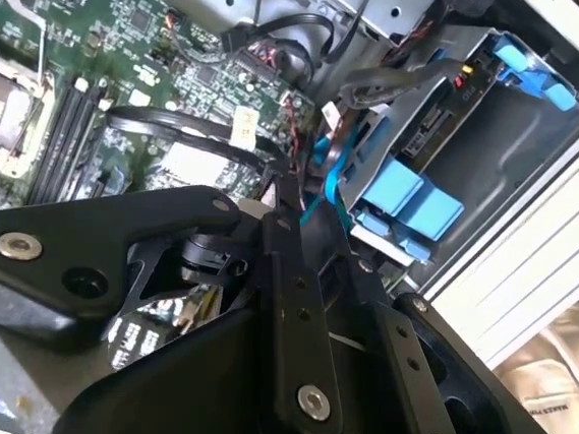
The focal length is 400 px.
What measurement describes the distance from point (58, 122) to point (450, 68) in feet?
0.955

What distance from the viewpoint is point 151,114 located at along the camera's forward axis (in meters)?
0.200

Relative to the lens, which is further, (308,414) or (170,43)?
(170,43)

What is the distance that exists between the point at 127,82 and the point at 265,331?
0.962 ft

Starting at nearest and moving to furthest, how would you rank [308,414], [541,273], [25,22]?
1. [308,414]
2. [25,22]
3. [541,273]

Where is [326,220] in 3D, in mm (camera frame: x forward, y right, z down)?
(141, 13, 1)

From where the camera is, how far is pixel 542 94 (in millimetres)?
206

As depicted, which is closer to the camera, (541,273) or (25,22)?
(25,22)

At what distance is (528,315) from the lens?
0.468 metres

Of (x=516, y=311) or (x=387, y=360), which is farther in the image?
(x=516, y=311)

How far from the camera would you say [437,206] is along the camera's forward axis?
0.222 metres

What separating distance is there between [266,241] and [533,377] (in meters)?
0.703

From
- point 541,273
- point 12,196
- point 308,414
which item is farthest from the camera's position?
point 541,273

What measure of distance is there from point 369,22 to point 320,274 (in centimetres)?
17.0

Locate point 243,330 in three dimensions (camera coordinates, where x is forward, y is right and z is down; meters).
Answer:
(0.080, -0.009, 0.023)

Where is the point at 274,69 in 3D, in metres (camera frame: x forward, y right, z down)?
(0.309, -0.012, -0.113)

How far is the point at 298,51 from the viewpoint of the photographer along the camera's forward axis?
0.990 feet

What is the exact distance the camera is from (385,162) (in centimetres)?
21.6

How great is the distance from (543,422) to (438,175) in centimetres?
52.6

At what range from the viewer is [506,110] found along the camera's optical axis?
10.20 inches

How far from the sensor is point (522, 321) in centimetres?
47.2

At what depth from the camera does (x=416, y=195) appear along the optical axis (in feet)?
0.749

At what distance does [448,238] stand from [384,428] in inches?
7.54
